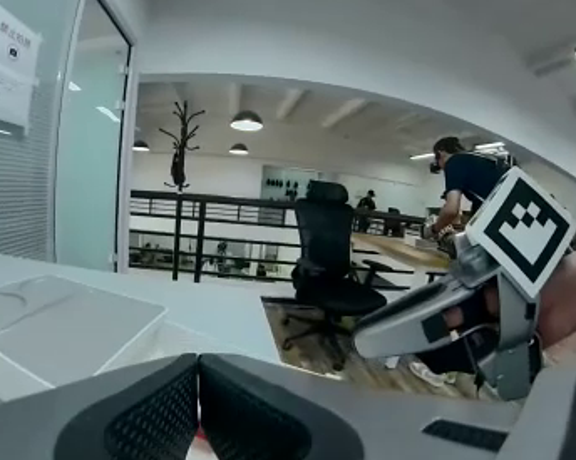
> Say whether the surface at <355, 136> sits closer to the lens than the surface at <206, 4> does.
No.
> Which of these is closer to the viewer: the surface at <24, 132> or the surface at <181, 305>?
The surface at <181, 305>.
> the camera and the surface at <99, 253> less than 4 meters apart?
Yes.
> depth check: the surface at <275, 144> beyond the surface at <181, 72>?
Yes.
> Can you estimate how far the surface at <24, 132> is from the surface at <355, 136>? Report lengths in m.
Approximately 4.38 meters.
> Length of the straight line joining the surface at <181, 72> and the surface at <206, 4>? Report lengths in m.
Approximately 0.79 meters.
